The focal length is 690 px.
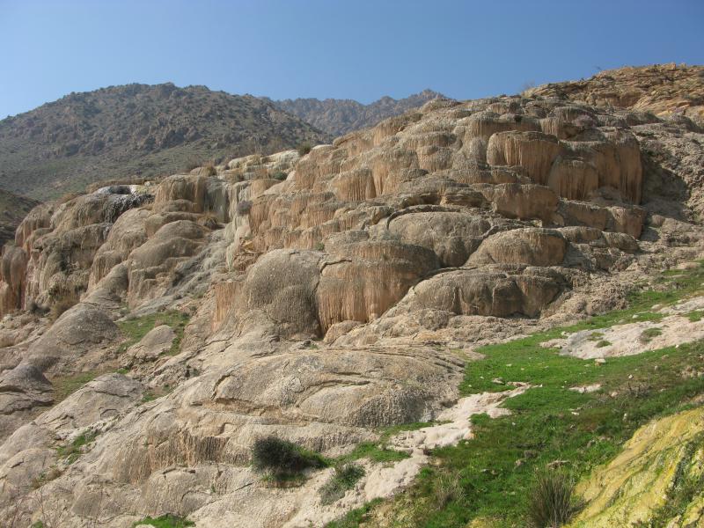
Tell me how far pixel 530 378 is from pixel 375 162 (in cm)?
1704

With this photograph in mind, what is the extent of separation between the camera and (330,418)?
14.0 m

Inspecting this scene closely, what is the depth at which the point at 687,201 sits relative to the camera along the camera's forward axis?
96.6 ft

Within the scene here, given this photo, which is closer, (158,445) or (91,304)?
(158,445)

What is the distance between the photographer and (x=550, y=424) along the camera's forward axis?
12078 mm

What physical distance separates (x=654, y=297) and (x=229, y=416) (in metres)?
12.6

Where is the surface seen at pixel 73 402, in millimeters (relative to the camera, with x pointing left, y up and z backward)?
(8653, -4306, -21422)

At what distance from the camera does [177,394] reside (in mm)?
16969

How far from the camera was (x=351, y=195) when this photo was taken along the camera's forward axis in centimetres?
3012

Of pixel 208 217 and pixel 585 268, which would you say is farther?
pixel 208 217

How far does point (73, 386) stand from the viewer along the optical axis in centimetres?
2641

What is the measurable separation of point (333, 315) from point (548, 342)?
746cm

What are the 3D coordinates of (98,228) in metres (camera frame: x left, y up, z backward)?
(16.45, 2.31, -44.69)

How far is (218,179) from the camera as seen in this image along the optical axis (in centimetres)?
4594

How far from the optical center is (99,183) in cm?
5784

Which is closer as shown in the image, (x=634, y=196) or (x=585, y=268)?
(x=585, y=268)

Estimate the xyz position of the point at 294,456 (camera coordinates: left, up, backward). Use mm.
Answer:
(1085, -3621, -12984)

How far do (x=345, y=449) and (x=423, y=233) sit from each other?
1153 cm

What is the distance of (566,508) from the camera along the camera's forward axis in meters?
8.94

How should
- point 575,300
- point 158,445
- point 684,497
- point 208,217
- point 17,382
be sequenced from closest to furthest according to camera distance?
1. point 684,497
2. point 158,445
3. point 575,300
4. point 17,382
5. point 208,217

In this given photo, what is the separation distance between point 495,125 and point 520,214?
18.7ft

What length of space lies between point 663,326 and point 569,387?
3.90 m

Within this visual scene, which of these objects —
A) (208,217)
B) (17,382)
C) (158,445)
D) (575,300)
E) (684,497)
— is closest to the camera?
(684,497)
